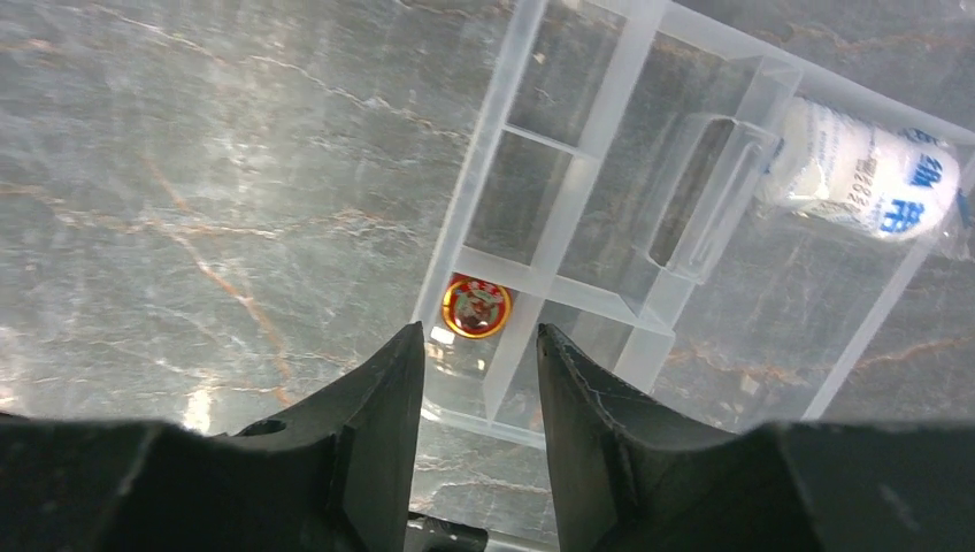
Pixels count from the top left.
quick check: the wrapped white roll seen at (857,174) left or right of the tool tip
=> right
Side offset from my fingertips to the divided tray seen at (483,148)? (in mm) Count right as positive.
=> +1
Figure out the distance from the fingertips to the small red-and-gold tin seen at (476,306). (in mm)
=> 32
Please report the distance between the lens and the divided tray seen at (483,148). (in mm)
=> 168
Going 16 millimeters along the direction the fingers point: short of the wrapped white roll seen at (857,174) still?
=> yep
